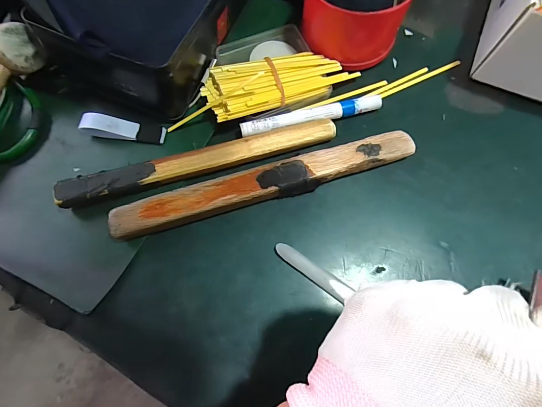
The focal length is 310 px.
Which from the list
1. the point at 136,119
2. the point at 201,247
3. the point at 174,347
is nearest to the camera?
the point at 174,347

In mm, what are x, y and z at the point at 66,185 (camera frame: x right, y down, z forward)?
(-180, -16, 262)

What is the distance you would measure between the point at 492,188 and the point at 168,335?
1.024ft

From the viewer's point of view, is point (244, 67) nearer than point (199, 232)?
No

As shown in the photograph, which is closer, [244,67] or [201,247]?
[201,247]

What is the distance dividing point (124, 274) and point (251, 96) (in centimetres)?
19.9

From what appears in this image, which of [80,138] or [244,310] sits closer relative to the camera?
[244,310]

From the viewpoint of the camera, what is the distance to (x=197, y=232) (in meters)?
0.276

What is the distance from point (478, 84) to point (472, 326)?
308mm

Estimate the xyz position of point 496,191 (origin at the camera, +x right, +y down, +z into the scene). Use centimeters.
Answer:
(20.4, -1.1, 29.6)

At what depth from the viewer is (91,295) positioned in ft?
0.804

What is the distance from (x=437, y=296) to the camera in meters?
0.138

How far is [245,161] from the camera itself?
11.42 inches

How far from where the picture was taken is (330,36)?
0.325m

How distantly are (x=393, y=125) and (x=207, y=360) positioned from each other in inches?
10.81

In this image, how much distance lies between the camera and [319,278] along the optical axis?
0.873 feet

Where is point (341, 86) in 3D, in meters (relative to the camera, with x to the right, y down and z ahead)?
(0.073, -0.123, 0.333)

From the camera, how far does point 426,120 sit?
1.048ft

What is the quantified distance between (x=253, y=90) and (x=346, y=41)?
0.373ft

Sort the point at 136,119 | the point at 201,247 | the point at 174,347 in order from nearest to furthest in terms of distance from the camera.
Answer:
1. the point at 174,347
2. the point at 201,247
3. the point at 136,119

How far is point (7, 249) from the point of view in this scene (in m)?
0.251

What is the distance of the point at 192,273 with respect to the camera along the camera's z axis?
26.5 centimetres

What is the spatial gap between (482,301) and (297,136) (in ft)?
0.655
